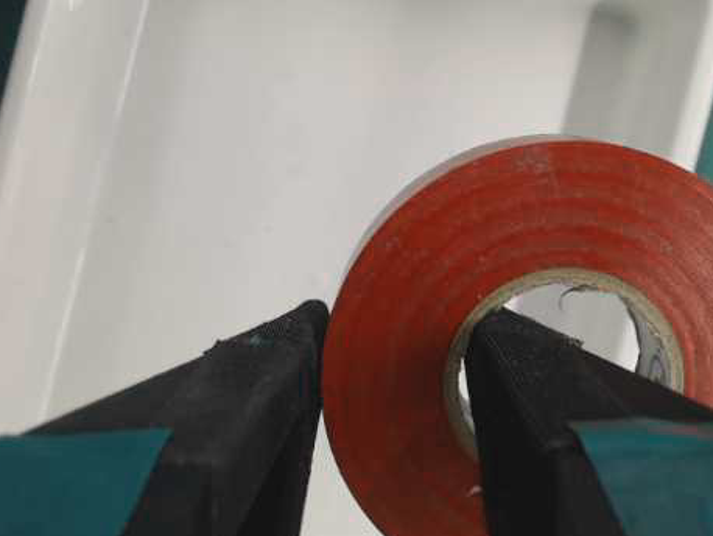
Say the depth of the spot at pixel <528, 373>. 12.2 centimetres.
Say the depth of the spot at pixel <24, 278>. 35.1 centimetres.
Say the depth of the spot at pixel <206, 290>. 37.4 centimetres.
